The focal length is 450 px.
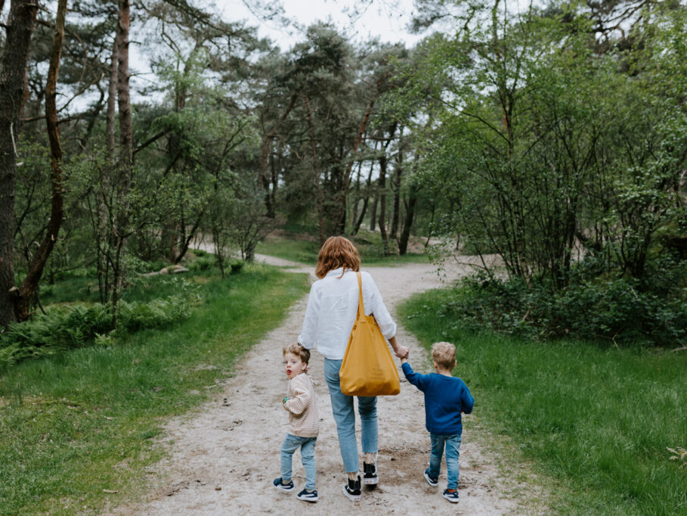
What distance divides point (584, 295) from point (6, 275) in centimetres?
1008

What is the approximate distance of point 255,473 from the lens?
3.71m

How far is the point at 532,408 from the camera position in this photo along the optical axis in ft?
15.9

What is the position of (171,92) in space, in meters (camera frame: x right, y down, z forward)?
(-6.67, -6.41, 17.30)

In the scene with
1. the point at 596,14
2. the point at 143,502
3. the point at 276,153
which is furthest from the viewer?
the point at 276,153

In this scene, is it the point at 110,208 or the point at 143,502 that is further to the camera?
the point at 110,208

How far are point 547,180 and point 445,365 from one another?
5.88 meters

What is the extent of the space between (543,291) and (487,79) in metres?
3.95

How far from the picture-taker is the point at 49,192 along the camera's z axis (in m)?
11.0

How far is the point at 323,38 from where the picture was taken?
20.5 metres

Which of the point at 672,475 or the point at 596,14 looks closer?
the point at 672,475

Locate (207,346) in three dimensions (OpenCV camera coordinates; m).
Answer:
(-2.34, 1.52, 7.67)

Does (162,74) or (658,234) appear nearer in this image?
(658,234)

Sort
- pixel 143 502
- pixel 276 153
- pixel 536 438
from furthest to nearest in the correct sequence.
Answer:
pixel 276 153 > pixel 536 438 > pixel 143 502

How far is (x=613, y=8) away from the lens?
13.5 metres

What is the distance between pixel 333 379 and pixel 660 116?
285 inches

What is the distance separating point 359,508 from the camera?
3183 mm

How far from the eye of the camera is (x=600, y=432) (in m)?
4.15

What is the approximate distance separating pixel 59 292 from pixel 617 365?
14051mm

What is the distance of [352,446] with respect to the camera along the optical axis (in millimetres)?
3325

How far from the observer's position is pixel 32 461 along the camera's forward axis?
148 inches

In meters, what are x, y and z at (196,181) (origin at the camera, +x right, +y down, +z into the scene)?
(-5.26, -2.71, 15.90)

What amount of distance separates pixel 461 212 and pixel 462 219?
127 millimetres
